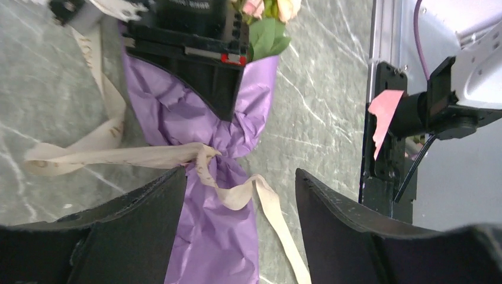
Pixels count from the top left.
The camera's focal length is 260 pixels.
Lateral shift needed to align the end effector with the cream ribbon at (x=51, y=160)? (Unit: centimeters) My estimate is 15.9 centimeters left.
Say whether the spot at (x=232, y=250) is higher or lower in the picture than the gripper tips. The spot at (x=232, y=250) is lower in the picture.
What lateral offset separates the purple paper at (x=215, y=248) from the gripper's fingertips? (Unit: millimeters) Probably 22 millimeters left.
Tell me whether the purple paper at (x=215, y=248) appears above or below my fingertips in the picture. The purple paper at (x=215, y=248) appears below the fingertips in the picture.
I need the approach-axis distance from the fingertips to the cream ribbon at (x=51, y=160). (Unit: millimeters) 39 millimeters forward.
